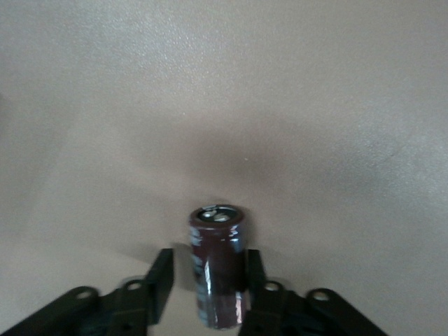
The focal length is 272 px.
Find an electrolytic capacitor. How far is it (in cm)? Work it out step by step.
Location: (217, 260)
Opposite edges: (193, 268), (245, 265)
Span in the image = √((245 − 193)² + (268 − 265)²) = 52 px
Physical span ≈ 2.7 cm
Distance from the camera = focal length × physical span / span in the image = 272 × 2.7 / 52 = 14.1 cm
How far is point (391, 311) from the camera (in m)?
0.169
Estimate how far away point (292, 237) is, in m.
0.159
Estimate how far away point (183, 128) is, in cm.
14.6
